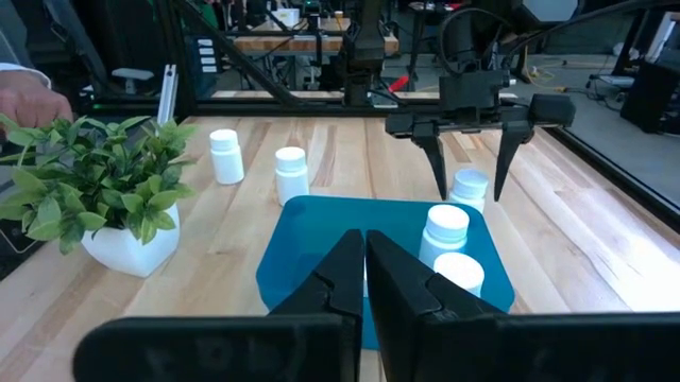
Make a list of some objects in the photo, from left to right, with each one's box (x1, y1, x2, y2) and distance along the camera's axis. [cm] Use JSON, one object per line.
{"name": "green potted plant", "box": [0, 115, 196, 277], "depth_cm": 29.0}
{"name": "white pill bottle", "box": [209, 129, 244, 185], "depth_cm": 47.3}
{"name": "teal plastic tray", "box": [256, 196, 514, 349], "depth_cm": 35.4}
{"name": "white pill bottle", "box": [275, 146, 309, 206], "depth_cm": 41.3}
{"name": "white pill bottle", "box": [419, 205, 470, 268], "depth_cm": 26.1}
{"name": "white pill bottle", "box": [448, 169, 489, 213], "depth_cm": 36.2}

